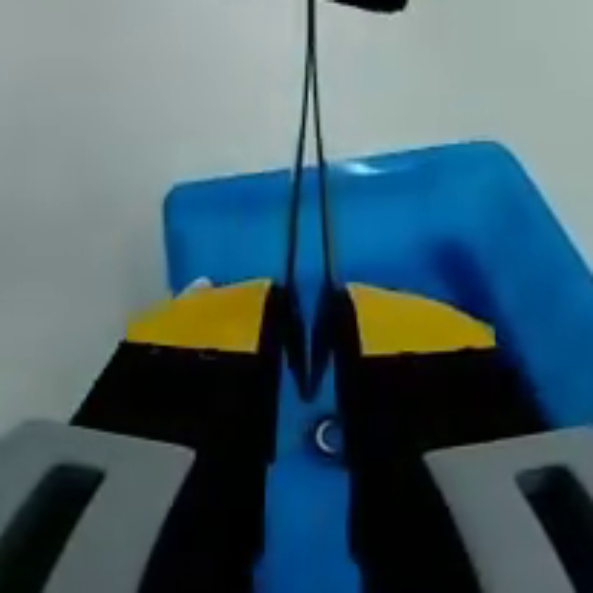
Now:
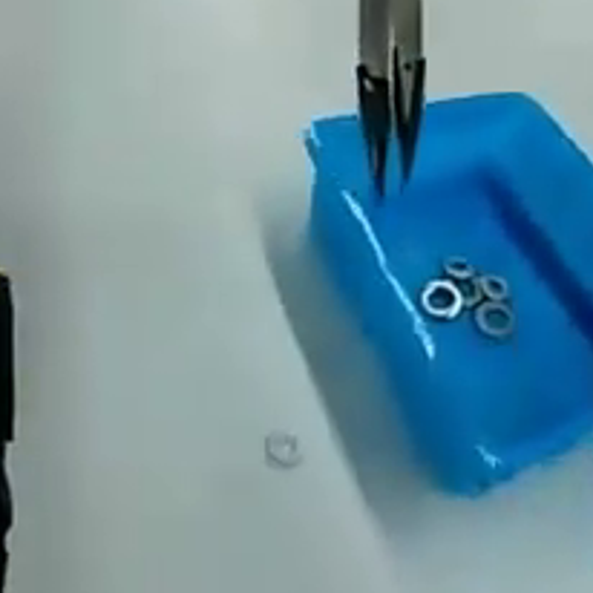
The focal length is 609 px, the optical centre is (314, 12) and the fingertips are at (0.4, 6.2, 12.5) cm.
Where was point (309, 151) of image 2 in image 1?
[165, 218]
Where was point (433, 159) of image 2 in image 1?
[371, 228]
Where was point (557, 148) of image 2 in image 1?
[531, 210]
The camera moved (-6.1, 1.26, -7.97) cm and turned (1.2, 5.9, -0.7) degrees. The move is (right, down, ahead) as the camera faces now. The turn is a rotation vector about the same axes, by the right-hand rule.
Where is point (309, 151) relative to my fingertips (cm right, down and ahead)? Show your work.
Match in image 1: (165, 218)
Lens distortion: significant, but it mostly cancels in the depth
Without the rotation = (165, 218) rotated by (-1.2, -5.9, 0.7) degrees = (92, 237)
Parallax in x = 92 - 309 = -217 px
Pixels from centre = 92 - 314 = -222 px
Depth = (focal length × move right - pixels from centre × move ahead) / parallax = (609 × (-6.1) - (-222) × (-7.97)) / (-217) = (-3714.9 - 1769.34) / (-217) = -5484.24 / (-217) = 25.3 cm
Right of the camera = (x - centre x) × depth / focal length = (309 - 314) × 25.3 / 609 = -0.2 cm
Down from the camera = (y - centre y) × depth / focal length = (151 - 12) × 25.3 / 609 = 5.8 cm
Offset = (right, down, depth) - fingertips = (-0.2, 5.8, 25.3) - (0.4, 6.2, 12.5) = (-0.6, -0.4, 12.8) cm
Between the fingers? no
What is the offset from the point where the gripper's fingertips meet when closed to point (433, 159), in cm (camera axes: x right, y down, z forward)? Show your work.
Match in image 1: (371, 228)
Lens distortion: small
Without the rotation = (371, 228) rotated by (-1.2, -5.9, 0.7) degrees = (306, 242)
Parallax in x = 306 - 433 = -127 px
Pixels from centre = 306 - 314 = -8 px
Depth = (focal length × move right - pixels from centre × move ahead) / parallax = (609 × (-6.1) - (-8) × (-7.97)) / (-127) = (-3714.9 - 63.76) / (-127) = -3778.66 / (-127) = 29.8 cm
Right of the camera ≈ 6.0 cm
Down from the camera ≈ 7.4 cm
Offset = (right, down, depth) - fingertips = (6.0, 7.4, 29.8) - (0.4, 6.2, 12.5) = (5.6, 1.2, 17.3) cm
Between the fingers? no
